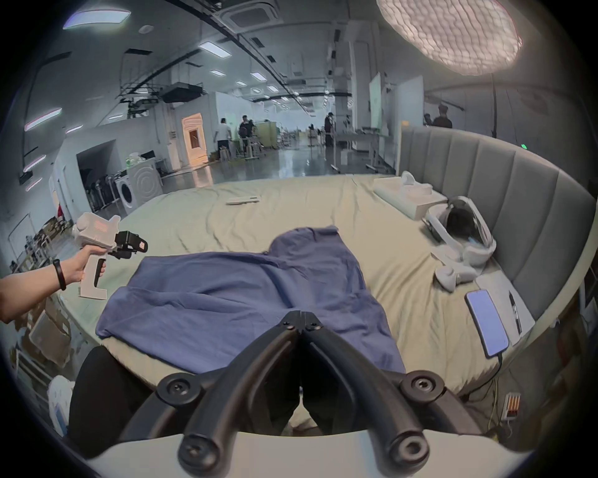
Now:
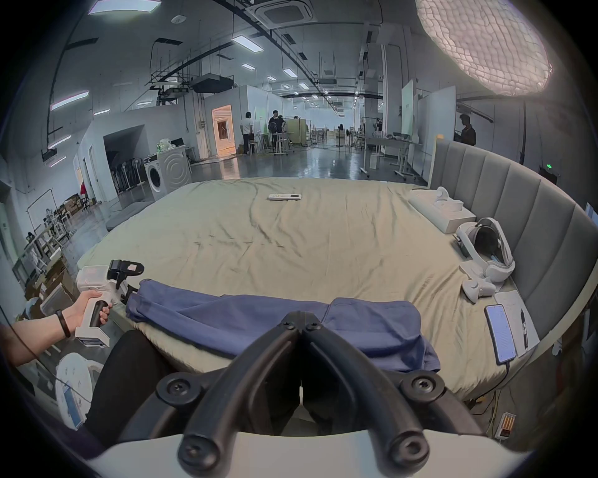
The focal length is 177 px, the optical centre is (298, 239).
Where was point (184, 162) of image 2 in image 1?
[154, 175]
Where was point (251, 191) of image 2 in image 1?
[213, 198]
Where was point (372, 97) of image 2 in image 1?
[341, 95]
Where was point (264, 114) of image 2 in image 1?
[234, 119]
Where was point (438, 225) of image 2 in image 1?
[405, 212]
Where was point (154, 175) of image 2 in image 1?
[125, 190]
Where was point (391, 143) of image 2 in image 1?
[361, 138]
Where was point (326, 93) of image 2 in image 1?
[296, 95]
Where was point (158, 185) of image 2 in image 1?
[130, 200]
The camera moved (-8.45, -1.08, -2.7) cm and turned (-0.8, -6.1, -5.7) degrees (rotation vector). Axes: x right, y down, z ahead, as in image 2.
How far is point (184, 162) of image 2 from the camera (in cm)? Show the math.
In image 1: (154, 175)
Lens distortion: too large to triangulate
Estimated depth ≈ 237.5 cm
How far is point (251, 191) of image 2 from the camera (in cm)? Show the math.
In image 1: (213, 198)
Lens distortion: too large to triangulate
Estimated depth ≈ 95.4 cm
